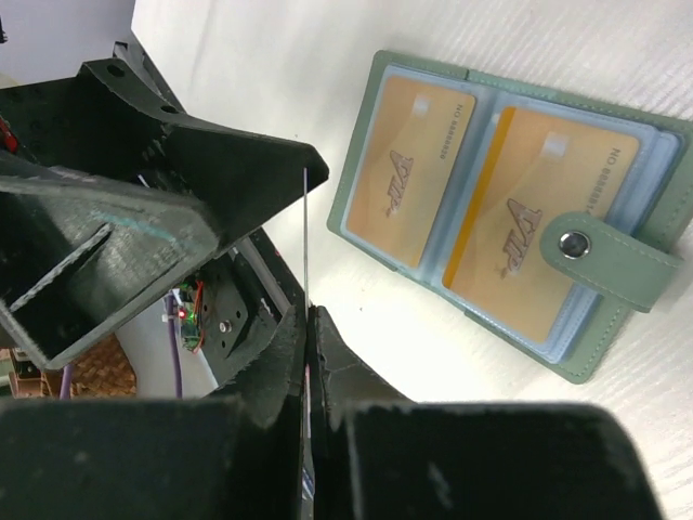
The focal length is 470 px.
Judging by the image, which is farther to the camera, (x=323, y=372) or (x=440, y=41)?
(x=440, y=41)

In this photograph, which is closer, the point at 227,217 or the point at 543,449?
the point at 543,449

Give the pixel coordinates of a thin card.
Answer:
[305, 238]

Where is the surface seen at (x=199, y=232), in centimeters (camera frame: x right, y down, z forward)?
(-3.9, -0.7, 12.1)

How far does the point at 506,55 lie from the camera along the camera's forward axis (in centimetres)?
20.7

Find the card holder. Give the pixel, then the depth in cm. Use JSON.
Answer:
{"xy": [617, 263], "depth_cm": 16.3}

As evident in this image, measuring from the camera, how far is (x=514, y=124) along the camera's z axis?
0.648ft

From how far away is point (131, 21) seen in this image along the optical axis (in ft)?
1.675

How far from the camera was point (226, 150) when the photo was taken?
173 mm

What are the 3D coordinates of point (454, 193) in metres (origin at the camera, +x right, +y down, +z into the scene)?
(0.049, -0.031, 0.221)

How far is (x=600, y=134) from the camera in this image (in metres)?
0.175

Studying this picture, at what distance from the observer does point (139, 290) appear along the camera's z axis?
13.8cm

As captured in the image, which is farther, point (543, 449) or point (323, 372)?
point (323, 372)

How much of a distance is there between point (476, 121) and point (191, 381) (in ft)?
1.229

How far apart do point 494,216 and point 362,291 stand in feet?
0.326

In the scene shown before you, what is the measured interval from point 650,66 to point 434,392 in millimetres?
170

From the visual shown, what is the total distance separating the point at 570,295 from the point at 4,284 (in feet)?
0.659

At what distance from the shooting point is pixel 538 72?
19.8 cm

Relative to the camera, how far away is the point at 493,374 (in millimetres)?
225
